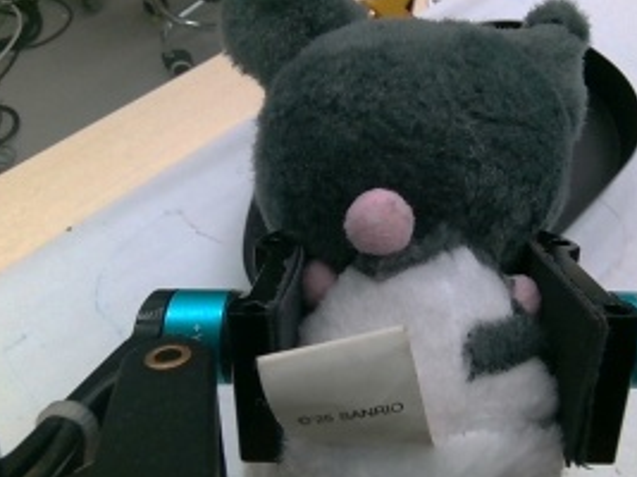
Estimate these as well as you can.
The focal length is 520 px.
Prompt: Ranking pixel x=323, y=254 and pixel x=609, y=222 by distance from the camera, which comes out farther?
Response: pixel x=609, y=222

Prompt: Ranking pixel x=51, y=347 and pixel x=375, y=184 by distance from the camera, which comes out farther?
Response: pixel x=51, y=347

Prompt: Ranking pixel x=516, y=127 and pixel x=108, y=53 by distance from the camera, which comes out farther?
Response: pixel x=108, y=53

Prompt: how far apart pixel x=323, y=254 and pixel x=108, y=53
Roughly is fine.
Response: 137 cm

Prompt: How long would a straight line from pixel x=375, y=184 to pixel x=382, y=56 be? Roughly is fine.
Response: 2 cm

